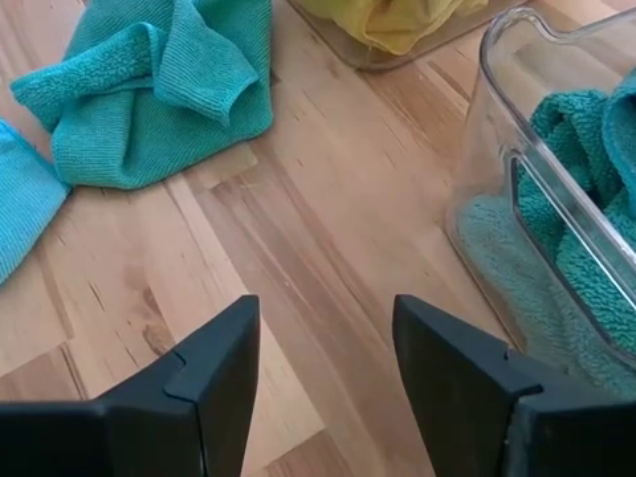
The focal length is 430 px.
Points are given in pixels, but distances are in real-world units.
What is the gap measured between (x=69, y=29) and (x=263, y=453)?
1.084 feet

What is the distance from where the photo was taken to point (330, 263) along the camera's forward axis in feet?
0.751

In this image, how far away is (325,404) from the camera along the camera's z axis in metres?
0.197

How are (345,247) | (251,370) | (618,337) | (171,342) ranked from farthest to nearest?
(345,247), (171,342), (618,337), (251,370)

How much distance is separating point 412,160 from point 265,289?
0.377 ft

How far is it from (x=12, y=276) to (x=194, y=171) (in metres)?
0.116

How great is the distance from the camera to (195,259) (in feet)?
0.756

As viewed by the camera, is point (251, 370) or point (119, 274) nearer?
point (251, 370)

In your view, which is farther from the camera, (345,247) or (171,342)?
(345,247)

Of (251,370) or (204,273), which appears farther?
(204,273)

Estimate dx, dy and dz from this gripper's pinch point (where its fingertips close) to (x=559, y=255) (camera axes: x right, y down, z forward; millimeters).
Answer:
(87, -13, 58)

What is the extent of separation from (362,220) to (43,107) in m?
0.198

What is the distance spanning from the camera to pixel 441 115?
27.2cm

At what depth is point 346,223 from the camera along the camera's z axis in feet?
0.785

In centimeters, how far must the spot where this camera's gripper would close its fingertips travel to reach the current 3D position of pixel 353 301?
11.1

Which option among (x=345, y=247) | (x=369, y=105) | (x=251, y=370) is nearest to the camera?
(x=251, y=370)

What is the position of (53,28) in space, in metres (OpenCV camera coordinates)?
(-0.204, -0.162, 0.317)

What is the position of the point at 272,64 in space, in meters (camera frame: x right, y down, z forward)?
(-0.032, -0.120, 0.294)

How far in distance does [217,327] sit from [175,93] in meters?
0.186

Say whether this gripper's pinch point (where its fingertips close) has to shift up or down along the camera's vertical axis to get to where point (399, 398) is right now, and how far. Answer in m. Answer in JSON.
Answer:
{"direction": "down", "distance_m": 0.054}

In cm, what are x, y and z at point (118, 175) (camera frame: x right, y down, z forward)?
(-11.5, -3.6, 24.1)

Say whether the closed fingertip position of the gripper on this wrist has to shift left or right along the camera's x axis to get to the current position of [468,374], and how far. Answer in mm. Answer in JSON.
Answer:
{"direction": "right", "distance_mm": 21}

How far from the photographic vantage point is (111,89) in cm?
25.0

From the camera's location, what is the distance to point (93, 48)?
0.247 metres

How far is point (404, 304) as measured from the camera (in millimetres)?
101

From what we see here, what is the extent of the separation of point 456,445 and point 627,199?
145mm

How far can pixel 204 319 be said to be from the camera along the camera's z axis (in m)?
0.215
